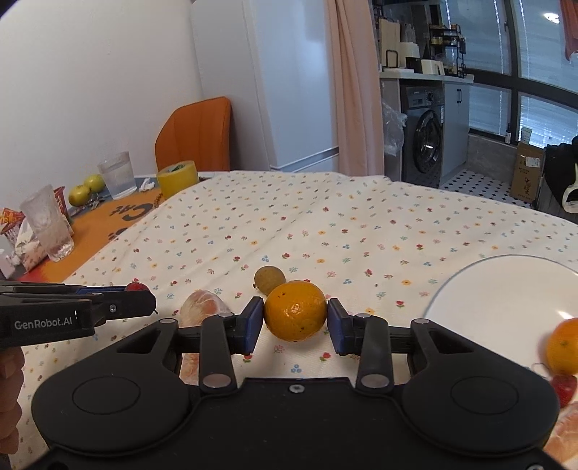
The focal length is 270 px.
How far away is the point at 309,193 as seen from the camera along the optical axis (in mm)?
402

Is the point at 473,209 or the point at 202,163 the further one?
the point at 202,163

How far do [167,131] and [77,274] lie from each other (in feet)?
3.374

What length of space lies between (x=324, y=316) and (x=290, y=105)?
0.934 m

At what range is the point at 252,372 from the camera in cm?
17.1

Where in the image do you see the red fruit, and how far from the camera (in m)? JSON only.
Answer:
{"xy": [137, 286], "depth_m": 0.176}

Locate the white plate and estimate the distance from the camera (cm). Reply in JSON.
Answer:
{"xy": [506, 297], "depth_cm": 16.0}

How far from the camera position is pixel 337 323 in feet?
0.347

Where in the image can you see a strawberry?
[564, 387]

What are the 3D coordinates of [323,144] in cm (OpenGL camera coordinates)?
(10.6, 39.6, -107.7)

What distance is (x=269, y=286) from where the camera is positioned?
0.734 ft

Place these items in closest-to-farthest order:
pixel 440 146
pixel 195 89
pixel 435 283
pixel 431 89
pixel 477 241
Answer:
pixel 435 283 → pixel 477 241 → pixel 195 89 → pixel 431 89 → pixel 440 146

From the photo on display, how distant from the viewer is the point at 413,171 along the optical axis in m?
1.565

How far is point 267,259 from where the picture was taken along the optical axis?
0.895ft

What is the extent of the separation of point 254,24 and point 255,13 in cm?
4.7

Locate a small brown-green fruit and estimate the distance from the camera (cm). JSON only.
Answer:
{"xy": [269, 279], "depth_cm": 22.4}

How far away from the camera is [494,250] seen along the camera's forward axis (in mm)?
236

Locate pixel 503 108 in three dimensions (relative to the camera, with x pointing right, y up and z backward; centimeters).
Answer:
(188.0, 119.7, -171.1)

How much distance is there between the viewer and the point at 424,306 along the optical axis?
0.194 m

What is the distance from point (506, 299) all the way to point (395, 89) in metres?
1.426

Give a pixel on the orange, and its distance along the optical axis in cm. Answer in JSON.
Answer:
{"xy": [294, 311], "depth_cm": 12.8}
